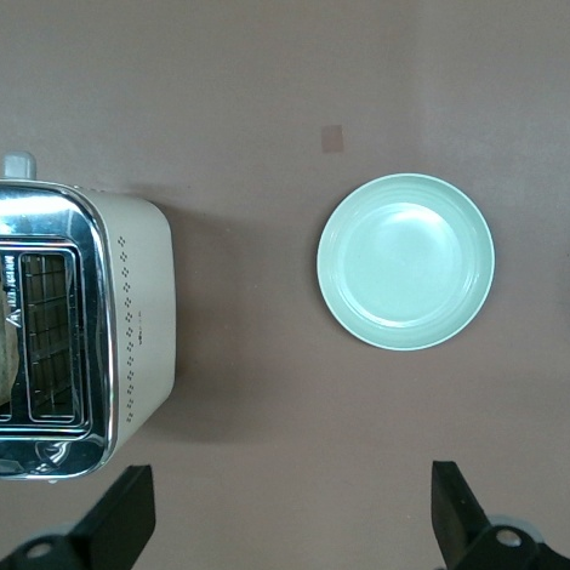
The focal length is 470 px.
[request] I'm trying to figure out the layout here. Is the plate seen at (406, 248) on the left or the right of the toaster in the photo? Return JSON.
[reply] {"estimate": "right"}
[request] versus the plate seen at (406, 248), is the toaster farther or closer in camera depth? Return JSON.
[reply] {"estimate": "closer"}
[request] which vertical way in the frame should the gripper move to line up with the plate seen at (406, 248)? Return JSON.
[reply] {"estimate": "up"}
